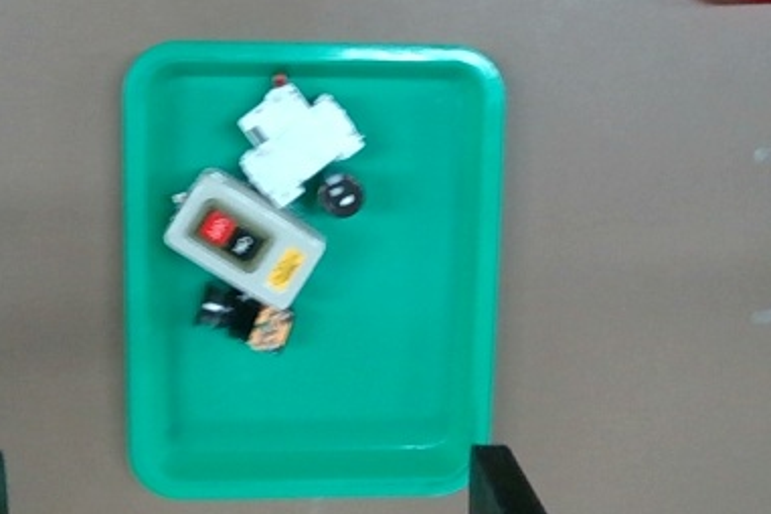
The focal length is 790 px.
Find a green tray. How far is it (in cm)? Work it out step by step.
Pixel: (373, 405)
Edge pixels: (313, 45), (313, 494)
Size in the image = 494 - 45 = 449 px
Physical size: about 32.7 cm
Depth = focal length * physical size / size in the image = 790 * 32.7 / 449 = 57.5 cm
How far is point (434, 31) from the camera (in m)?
0.56
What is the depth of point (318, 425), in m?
0.59
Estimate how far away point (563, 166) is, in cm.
58.1
